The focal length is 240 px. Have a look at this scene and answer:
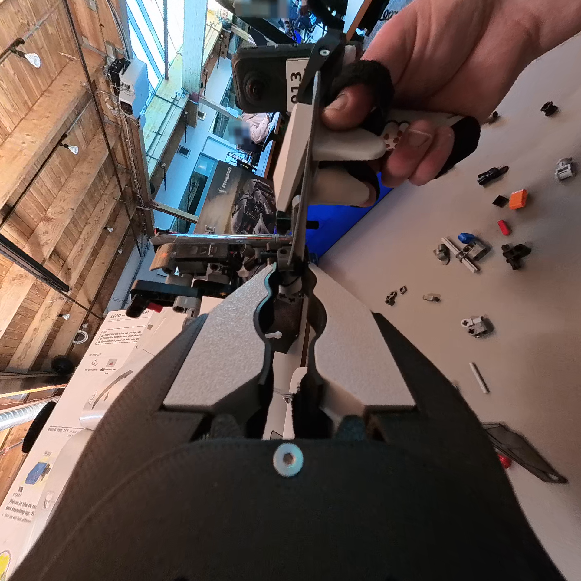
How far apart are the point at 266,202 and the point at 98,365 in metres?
0.474

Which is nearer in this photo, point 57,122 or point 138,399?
point 138,399

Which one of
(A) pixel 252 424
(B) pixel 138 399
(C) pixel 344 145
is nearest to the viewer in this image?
(B) pixel 138 399

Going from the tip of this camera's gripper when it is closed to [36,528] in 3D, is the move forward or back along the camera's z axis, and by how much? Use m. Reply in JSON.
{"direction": "forward", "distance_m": 0.119}

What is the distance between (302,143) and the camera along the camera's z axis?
0.449ft

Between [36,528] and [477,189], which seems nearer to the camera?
[477,189]

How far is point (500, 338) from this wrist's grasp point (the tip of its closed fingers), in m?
0.175

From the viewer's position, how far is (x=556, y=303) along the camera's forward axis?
16.6cm

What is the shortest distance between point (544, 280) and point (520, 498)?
145 mm

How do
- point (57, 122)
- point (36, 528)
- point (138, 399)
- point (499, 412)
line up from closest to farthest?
1. point (138, 399)
2. point (499, 412)
3. point (36, 528)
4. point (57, 122)

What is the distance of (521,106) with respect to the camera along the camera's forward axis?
22.7 cm

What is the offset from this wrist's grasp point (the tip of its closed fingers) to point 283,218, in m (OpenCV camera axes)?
(-0.005, -0.029, 0.000)

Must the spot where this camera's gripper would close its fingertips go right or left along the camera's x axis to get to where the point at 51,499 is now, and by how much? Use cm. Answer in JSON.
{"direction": "left", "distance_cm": 27.4}

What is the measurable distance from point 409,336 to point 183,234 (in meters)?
0.243

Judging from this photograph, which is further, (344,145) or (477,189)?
(477,189)

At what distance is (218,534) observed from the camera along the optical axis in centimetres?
4.0

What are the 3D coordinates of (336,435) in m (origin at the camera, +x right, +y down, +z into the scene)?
(0.011, 0.034, 0.057)

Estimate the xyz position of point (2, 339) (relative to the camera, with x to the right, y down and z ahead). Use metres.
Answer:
(-4.434, 0.748, 3.754)

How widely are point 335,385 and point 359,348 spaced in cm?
1.7

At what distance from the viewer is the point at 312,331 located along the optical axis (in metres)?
0.474

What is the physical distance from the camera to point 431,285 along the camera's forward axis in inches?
10.17

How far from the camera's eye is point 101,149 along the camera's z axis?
439.4cm

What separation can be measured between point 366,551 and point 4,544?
1.694ft

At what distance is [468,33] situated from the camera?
142 mm

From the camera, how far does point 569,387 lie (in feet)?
0.489

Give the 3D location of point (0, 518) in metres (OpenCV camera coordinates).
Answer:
(-0.376, 0.295, 0.316)

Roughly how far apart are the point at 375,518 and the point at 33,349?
6.199 meters
